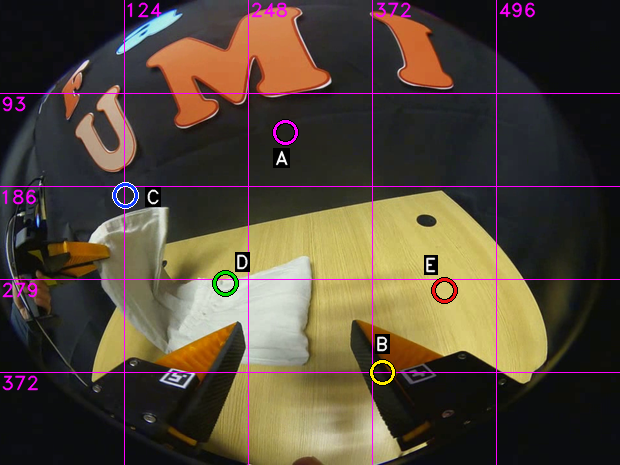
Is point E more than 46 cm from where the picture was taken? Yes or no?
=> No.
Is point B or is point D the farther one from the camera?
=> point D
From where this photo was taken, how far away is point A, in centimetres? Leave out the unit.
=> 39.9
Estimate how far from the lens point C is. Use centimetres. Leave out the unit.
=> 44.7
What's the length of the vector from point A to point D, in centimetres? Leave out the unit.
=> 39.9
